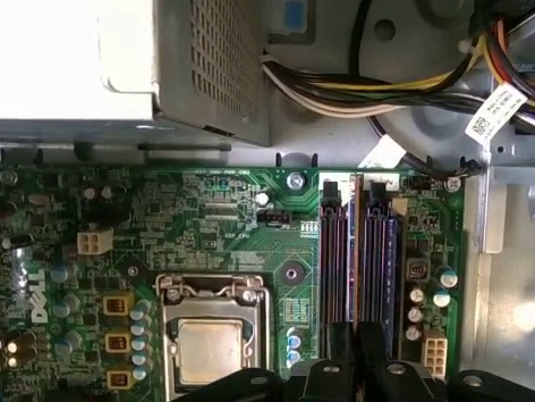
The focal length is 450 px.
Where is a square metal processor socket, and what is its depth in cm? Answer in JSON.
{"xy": [210, 343], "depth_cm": 21.1}
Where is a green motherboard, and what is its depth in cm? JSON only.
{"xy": [82, 254], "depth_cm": 21.0}
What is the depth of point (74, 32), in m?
0.06
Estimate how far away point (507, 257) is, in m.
0.23
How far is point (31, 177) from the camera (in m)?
0.21
